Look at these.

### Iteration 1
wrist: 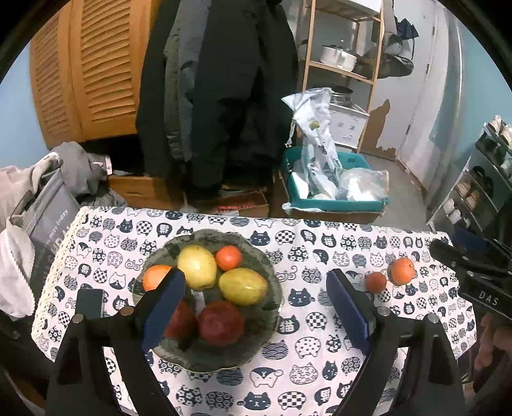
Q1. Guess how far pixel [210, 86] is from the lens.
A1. 38.7 centimeters

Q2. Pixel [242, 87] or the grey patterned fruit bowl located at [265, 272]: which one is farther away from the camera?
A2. pixel [242, 87]

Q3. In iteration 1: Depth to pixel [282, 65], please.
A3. 44.0 centimeters

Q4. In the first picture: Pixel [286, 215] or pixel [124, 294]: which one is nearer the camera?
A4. pixel [124, 294]


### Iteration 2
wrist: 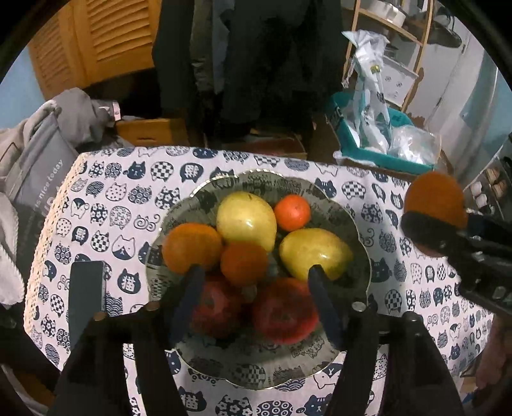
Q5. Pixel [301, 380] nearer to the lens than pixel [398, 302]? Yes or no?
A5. yes

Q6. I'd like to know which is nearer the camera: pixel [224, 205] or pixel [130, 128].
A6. pixel [224, 205]

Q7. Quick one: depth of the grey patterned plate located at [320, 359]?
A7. 17.9 centimeters

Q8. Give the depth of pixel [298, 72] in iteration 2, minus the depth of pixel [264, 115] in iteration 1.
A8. -11.9 centimeters


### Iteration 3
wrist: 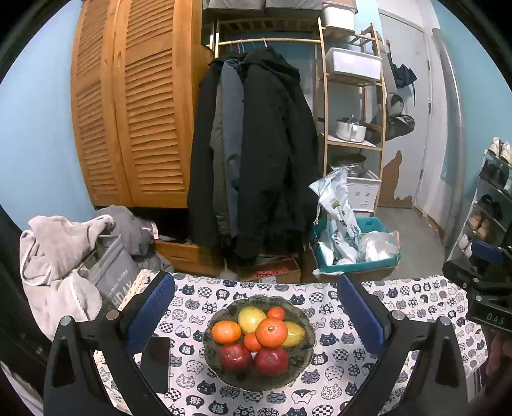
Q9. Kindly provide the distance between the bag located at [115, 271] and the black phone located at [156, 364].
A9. 31.9 centimeters

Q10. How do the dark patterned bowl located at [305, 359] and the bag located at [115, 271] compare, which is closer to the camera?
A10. the dark patterned bowl

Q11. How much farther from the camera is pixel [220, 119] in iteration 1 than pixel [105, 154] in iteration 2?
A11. 15.8 centimeters

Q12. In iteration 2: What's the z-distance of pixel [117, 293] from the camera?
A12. 20.6 centimeters

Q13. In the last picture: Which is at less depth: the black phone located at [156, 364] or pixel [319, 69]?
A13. the black phone located at [156, 364]

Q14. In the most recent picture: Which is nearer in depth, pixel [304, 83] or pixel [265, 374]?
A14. pixel [265, 374]

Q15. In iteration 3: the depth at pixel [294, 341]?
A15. 34.8 centimeters

